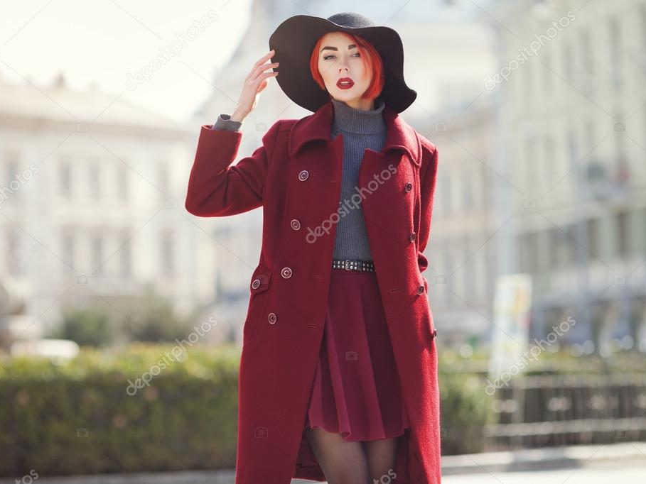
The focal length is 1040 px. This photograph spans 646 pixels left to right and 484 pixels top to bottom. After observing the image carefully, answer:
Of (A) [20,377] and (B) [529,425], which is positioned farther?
(B) [529,425]

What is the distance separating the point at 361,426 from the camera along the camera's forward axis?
3.18 m

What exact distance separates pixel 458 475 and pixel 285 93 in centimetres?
685

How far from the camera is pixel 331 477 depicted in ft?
10.4

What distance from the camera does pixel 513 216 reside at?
127 feet

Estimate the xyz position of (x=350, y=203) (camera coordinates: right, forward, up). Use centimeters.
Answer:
(9, 338, 13)

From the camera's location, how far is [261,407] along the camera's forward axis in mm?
3203

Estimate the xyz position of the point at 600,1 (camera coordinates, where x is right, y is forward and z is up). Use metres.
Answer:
(9.37, 35.31, 8.13)

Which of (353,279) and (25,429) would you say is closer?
(353,279)

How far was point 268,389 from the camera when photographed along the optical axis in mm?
3202

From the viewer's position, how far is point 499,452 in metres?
10.6

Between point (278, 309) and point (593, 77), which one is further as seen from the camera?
point (593, 77)

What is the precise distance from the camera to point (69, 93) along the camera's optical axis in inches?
1931

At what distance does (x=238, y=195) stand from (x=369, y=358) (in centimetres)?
68

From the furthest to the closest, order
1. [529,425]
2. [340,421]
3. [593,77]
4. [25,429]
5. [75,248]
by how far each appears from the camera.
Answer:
[75,248] > [593,77] > [529,425] > [25,429] > [340,421]

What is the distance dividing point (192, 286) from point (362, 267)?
52.0 meters

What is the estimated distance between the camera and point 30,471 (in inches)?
356

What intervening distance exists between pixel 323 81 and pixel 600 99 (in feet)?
110

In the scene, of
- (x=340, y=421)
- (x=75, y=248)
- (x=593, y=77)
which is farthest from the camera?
(x=75, y=248)

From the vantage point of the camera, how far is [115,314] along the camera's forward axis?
45.8m

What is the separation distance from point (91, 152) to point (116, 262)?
5637 mm

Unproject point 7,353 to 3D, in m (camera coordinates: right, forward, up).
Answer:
(-3.44, 11.32, -1.21)

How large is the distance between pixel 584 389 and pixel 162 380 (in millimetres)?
4877
